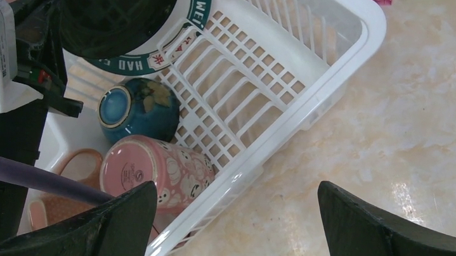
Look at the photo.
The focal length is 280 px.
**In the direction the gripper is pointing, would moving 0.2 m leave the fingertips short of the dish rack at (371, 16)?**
no

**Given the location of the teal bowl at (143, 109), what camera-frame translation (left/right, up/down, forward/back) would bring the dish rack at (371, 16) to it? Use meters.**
left: 0.234 m, down: 0.048 m and forward: 0.160 m

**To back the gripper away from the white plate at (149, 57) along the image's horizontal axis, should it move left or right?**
right

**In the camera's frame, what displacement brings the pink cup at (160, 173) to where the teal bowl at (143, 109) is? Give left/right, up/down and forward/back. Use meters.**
left: 0.052 m, up: 0.078 m and forward: 0.096 m

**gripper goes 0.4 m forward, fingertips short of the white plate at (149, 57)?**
no

